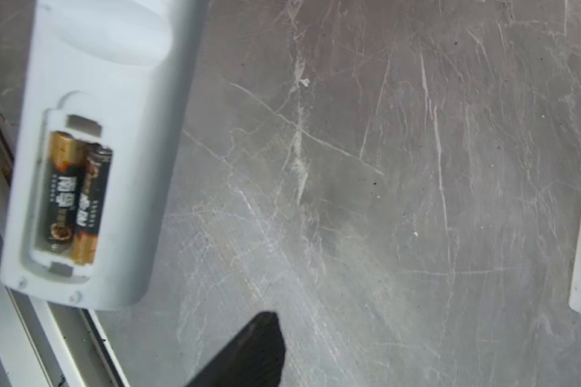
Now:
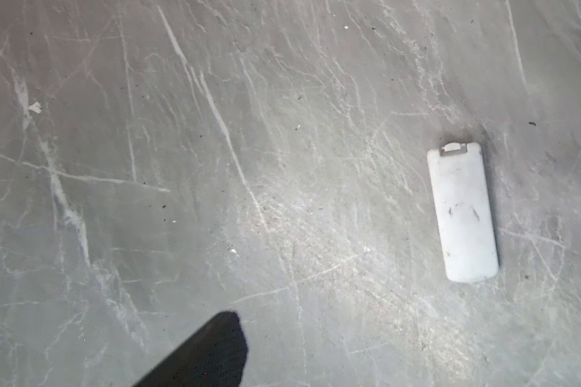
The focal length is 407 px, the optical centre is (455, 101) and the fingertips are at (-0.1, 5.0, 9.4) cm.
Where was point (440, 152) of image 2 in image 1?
out of view
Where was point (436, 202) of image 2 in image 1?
[578, 249]
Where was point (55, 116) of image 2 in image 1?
[317, 93]
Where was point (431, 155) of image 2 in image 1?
out of view
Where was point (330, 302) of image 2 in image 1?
[476, 296]
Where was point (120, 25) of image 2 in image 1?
[390, 55]
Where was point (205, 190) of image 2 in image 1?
[410, 183]
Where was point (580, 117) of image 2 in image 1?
out of view
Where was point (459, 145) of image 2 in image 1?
out of view
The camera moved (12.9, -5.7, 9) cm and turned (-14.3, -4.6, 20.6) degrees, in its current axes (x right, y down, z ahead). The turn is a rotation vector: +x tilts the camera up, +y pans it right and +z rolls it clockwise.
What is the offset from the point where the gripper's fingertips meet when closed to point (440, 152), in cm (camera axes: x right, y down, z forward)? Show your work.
In image 1: out of view, so can't triangulate
Depth: about 18.4 cm
Right of the camera = (x - centre x) * depth / focal length = (440 - 455) * 18.4 / 407 = -0.7 cm
Down from the camera = (y - centre y) * depth / focal length = (152 - 101) * 18.4 / 407 = 2.3 cm
Offset = (right, down, depth) - fingertips = (-0.7, 2.3, 18.4) - (-0.1, 5.0, 9.4) = (-0.6, -2.7, 9.0) cm
Would closing now pinch that exact spot? no
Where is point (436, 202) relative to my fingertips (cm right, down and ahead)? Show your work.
In image 1: (578, 249)
Lens distortion: small
Corrected for the turn = (578, 249) rotated by (14.3, 4.6, -20.6) degrees = (634, 90)
Disparity in x = 634 - 436 = 198 px
Pixels from centre = 634 - 455 = 179 px
Depth = (focal length * move right - pixels from centre * move ahead) / disparity = (407 * 12.9 - 179 * 9) / 198 = (5250.3 - 1611) / 198 = 3639.3 / 198 = 18.4 cm
Right of the camera: about -0.8 cm
Down from the camera: about 4.3 cm
Offset = (right, down, depth) - fingertips = (-0.8, 4.3, 18.4) - (-0.1, 5.0, 9.4) = (-0.7, -0.7, 9.0) cm
Would closing now pinch that exact spot? no
